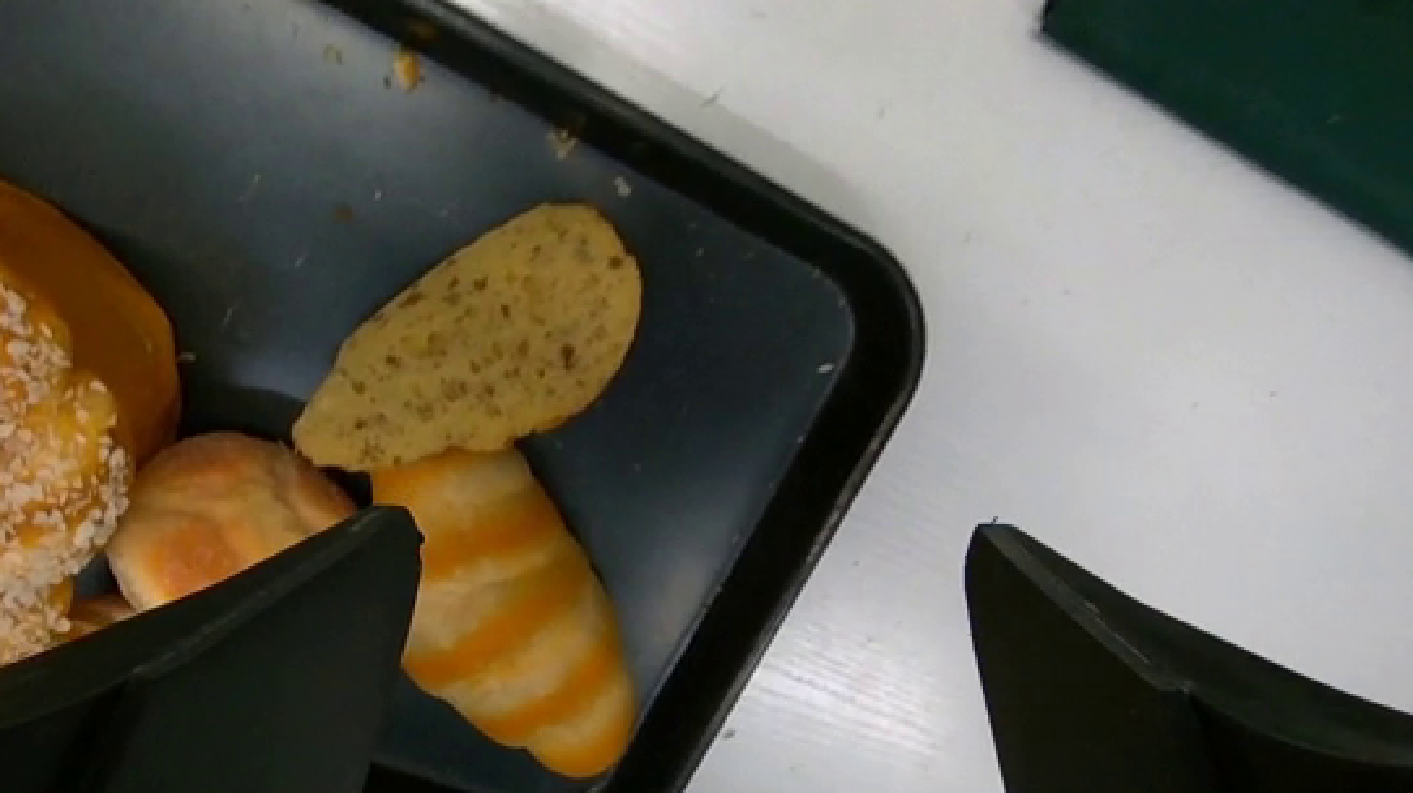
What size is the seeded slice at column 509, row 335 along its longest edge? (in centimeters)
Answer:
9.9
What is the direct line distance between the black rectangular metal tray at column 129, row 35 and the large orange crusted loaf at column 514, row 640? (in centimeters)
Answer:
18.8
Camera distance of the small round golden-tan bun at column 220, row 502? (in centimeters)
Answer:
26.0
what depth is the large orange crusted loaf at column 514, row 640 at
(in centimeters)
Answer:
29.2
